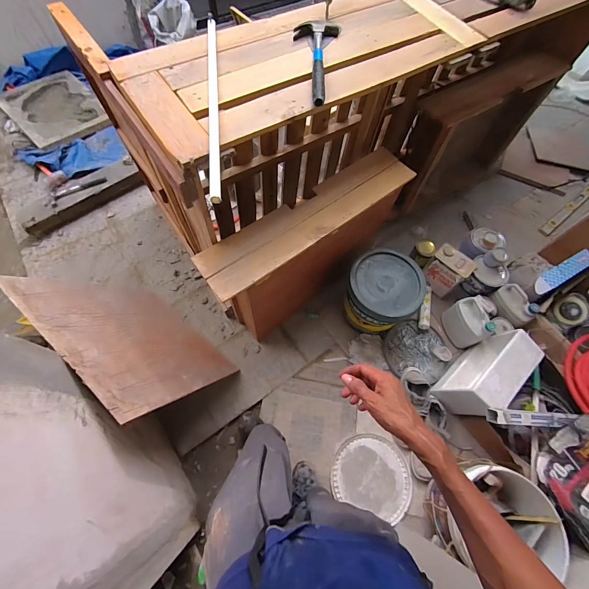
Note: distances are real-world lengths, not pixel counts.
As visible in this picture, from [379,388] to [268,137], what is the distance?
1.084 m

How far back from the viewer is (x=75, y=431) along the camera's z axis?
2.397 feet

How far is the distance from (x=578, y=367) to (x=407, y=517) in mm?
876

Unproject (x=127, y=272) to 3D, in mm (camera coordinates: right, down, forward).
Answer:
(-820, -117, 1548)

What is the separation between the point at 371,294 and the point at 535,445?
0.760 meters

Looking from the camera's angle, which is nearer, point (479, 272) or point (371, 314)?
point (371, 314)

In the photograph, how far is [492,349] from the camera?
1.392m

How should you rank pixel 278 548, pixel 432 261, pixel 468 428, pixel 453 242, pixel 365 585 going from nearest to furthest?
pixel 365 585 → pixel 278 548 → pixel 468 428 → pixel 432 261 → pixel 453 242

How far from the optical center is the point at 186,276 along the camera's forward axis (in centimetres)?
156.0

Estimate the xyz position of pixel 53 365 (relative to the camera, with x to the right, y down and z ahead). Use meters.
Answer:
(-0.573, 0.164, 0.769)

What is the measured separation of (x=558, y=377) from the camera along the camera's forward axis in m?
1.294

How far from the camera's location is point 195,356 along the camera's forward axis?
1.265m

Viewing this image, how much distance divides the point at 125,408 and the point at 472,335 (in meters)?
1.282

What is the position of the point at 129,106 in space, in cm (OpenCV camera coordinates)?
(-40.3, -46.3, 73.2)

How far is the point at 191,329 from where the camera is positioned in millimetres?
1412

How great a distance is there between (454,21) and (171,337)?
1.457 meters

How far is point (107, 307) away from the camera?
1.136 meters

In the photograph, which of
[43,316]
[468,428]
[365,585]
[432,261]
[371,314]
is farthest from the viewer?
[432,261]

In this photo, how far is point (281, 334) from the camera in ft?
4.848

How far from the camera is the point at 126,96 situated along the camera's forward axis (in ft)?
2.366

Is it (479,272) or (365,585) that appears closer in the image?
(365,585)

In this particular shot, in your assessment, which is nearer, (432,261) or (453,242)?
(432,261)

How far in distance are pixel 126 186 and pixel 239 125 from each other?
1.309 m
